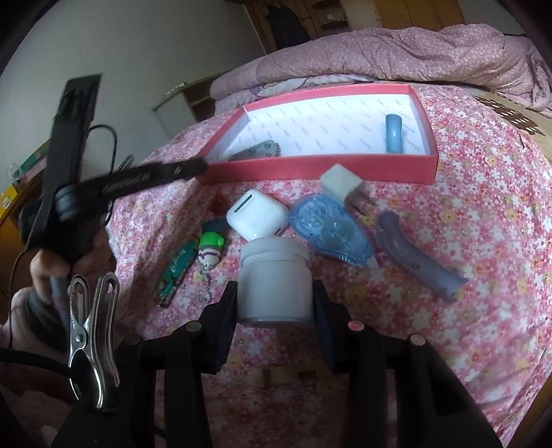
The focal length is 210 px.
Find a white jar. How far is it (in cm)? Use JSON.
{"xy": [275, 279], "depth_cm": 9.7}
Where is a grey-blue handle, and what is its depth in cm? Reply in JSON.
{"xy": [445, 282], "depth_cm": 9.6}
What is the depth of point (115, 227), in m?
0.33
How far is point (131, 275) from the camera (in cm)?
22.7
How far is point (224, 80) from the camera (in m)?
0.78
